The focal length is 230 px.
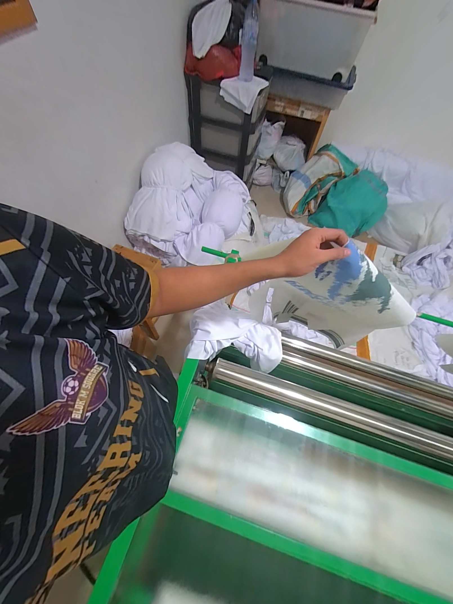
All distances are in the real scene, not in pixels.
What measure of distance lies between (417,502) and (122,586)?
1005 millimetres

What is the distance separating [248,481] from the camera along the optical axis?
0.779 meters

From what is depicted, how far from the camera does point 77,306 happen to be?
0.210 meters

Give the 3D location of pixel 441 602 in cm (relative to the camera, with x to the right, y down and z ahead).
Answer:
(47.2, 66.0, 49.8)

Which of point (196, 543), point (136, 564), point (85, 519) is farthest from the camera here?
point (196, 543)

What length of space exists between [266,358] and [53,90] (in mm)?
1049

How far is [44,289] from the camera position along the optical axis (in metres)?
0.187

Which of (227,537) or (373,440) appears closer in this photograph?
(373,440)

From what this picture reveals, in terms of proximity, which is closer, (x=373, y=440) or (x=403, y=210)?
(x=373, y=440)

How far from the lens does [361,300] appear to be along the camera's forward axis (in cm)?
61.7

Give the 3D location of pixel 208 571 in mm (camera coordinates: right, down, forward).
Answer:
(-77, 1124, 946)

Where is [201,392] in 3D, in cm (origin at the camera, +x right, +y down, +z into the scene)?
(-7.3, 26.9, 67.5)

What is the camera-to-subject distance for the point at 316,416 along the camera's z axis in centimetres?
67.0

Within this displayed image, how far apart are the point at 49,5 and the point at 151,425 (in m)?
1.011

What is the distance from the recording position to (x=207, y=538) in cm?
102.4

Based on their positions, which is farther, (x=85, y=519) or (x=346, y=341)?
(x=346, y=341)

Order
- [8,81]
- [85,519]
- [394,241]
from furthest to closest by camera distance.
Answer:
[394,241]
[8,81]
[85,519]

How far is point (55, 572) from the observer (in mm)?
203

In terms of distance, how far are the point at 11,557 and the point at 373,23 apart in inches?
94.01

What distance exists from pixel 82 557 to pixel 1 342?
0.255 metres

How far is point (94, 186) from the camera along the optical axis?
3.200 ft

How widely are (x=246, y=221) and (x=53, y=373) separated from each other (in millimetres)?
1586

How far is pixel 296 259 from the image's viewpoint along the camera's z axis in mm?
414
